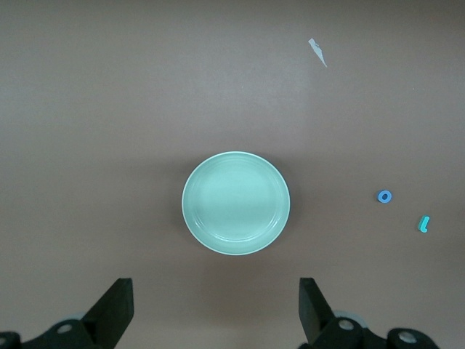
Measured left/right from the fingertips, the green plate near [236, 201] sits 0.013 m to the right.
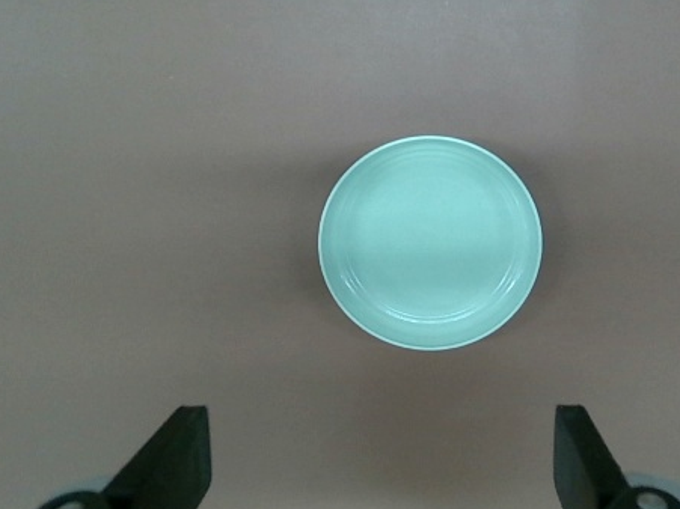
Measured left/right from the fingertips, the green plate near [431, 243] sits 0.020 m to the right.
